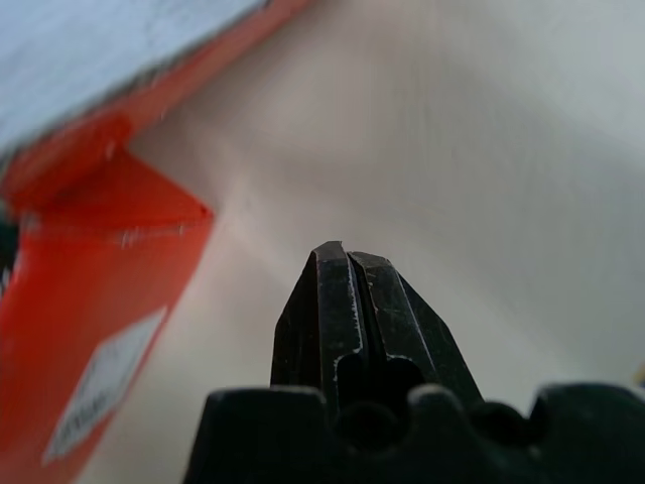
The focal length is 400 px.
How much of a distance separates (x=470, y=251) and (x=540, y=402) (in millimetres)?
88

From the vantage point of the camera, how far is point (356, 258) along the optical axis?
0.287 ft

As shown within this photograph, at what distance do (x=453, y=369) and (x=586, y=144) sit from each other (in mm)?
114

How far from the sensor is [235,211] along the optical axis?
15.0 cm

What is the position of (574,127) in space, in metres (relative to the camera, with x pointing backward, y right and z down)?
(-0.136, 0.089, -0.039)

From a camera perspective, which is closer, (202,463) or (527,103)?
(202,463)

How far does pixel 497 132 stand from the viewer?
14.0cm

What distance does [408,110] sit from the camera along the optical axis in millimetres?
144

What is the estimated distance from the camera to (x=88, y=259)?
0.299ft

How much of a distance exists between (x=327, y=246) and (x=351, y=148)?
6.0 centimetres

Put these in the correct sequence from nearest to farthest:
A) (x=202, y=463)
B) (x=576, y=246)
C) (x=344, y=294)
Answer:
1. (x=202, y=463)
2. (x=344, y=294)
3. (x=576, y=246)

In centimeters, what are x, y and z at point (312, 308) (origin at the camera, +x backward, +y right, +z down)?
(-7.1, -0.1, 1.2)

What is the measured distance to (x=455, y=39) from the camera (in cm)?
14.2

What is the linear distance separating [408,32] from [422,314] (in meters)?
0.116

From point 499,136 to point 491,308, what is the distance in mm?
61

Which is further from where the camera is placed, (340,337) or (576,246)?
(576,246)

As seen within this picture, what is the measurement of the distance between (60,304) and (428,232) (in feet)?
0.370

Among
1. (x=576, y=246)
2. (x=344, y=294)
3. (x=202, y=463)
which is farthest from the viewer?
(x=576, y=246)

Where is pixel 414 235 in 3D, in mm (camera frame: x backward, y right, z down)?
(-142, 35, -2)

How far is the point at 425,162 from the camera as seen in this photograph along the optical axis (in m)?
0.143

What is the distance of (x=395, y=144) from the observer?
14.4 cm

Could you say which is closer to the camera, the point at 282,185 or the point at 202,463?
the point at 202,463

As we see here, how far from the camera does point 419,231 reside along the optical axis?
0.467 ft
